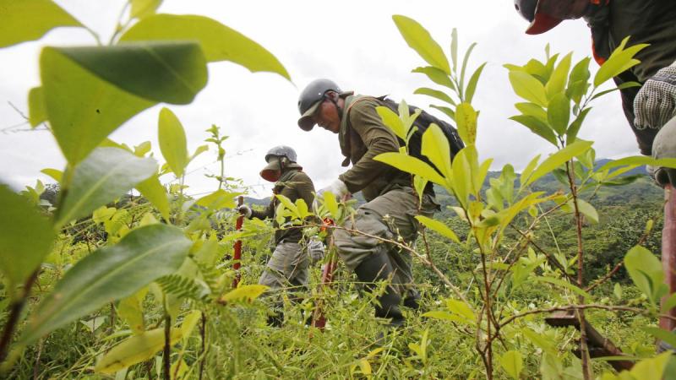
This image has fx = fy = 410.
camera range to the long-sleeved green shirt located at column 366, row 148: 2.61 m.
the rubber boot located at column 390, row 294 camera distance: 2.21 m.
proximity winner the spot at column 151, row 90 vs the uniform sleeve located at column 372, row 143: The spot at column 151, row 90.
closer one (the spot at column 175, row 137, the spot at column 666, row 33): The spot at column 175, row 137.
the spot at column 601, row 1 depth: 1.57 m.
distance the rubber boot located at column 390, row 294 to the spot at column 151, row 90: 1.88 m.
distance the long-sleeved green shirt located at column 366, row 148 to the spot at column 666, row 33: 1.54 m.
